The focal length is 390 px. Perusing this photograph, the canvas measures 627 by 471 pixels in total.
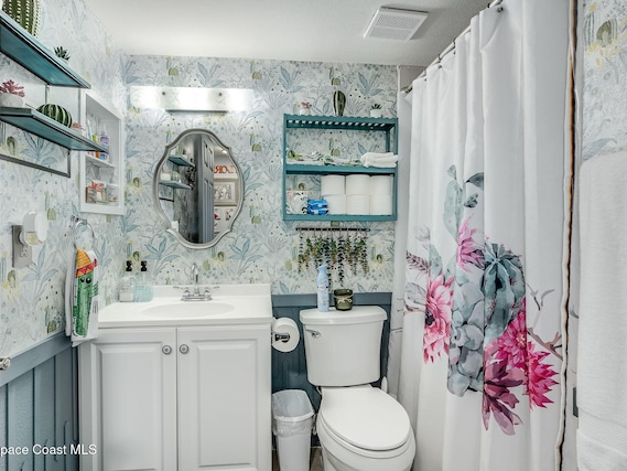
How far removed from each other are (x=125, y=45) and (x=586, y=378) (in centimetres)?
243

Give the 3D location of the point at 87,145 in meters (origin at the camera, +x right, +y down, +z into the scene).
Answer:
(-0.89, -0.36, 1.52)

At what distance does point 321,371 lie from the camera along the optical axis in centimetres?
205

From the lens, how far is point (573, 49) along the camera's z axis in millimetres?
1081

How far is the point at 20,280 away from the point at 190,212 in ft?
3.39

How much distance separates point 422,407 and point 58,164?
1883 millimetres

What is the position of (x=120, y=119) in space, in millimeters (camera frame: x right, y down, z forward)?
(-1032, -619, 2070)

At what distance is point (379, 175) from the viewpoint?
2.30m

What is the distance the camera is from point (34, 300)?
4.53ft

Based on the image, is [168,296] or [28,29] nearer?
[28,29]

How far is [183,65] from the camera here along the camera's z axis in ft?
7.37

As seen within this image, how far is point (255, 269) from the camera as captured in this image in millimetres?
2311

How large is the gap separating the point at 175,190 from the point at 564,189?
1875 millimetres

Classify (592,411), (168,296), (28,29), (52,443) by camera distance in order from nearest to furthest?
(592,411) < (28,29) < (52,443) < (168,296)

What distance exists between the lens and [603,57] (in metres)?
1.06

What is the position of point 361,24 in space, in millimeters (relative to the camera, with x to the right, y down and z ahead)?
(233, -1021, 1919)

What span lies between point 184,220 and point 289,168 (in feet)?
2.21

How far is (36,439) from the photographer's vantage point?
4.62 feet

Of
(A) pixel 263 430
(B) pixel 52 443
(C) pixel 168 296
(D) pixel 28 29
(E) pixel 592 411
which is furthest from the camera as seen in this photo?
(C) pixel 168 296

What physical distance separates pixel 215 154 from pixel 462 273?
4.94 feet

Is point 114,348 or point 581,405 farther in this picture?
point 114,348

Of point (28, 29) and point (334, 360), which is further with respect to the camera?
point (334, 360)

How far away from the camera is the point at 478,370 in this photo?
1475mm
